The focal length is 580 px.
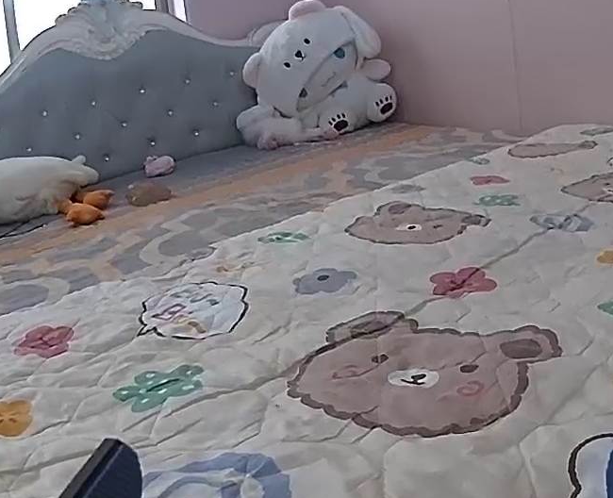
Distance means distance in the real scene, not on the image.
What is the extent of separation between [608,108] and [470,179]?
743mm

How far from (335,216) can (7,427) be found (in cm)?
70.8

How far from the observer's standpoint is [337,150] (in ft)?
6.671

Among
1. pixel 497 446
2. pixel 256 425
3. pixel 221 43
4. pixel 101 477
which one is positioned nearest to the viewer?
pixel 101 477

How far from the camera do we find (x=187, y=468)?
0.413 meters

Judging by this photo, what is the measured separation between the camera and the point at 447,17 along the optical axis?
204.2 centimetres

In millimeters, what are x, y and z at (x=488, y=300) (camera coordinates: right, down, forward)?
(200, 56, 614)

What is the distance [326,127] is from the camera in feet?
7.601

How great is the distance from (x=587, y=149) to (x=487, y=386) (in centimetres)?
114.6

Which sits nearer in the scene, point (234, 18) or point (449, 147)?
point (449, 147)

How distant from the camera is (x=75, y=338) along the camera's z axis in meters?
0.685

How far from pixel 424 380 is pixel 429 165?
1132mm

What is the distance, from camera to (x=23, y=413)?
51.4 centimetres

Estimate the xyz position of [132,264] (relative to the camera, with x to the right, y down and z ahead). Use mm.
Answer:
(-332, 27, 1071)

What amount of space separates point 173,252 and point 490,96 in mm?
1397

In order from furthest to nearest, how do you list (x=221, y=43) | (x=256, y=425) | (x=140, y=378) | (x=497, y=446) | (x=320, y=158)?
(x=221, y=43) → (x=320, y=158) → (x=140, y=378) → (x=256, y=425) → (x=497, y=446)

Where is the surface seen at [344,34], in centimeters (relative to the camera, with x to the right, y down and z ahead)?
(13.8, -86.8, 223.3)

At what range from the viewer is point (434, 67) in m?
2.179

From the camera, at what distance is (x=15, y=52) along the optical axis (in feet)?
7.045

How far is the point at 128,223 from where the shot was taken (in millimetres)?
1458

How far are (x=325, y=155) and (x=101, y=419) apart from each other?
1573mm

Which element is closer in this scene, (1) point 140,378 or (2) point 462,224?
(1) point 140,378

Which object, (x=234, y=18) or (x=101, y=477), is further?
(x=234, y=18)
